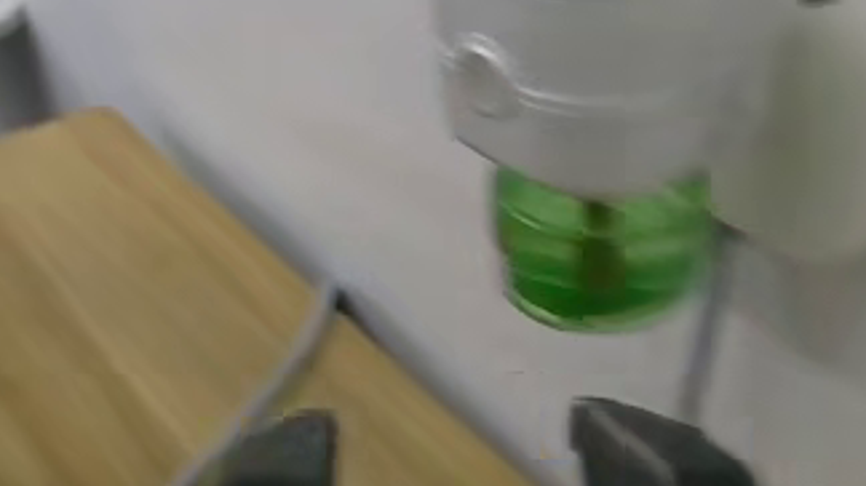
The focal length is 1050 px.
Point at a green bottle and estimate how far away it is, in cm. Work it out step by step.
Pixel: (592, 265)
Endpoints: (501, 248), (709, 256)
Size in the image = √((709 − 501)² + (256 − 248)²) = 208 px
Physical size ≈ 4.3 cm
Distance from the camera = focal length × physical size ÷ size in the image = 1050 × 4.3 ÷ 208 = 21.7 cm
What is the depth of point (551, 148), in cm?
18.9
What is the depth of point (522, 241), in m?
0.211
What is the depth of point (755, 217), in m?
0.250
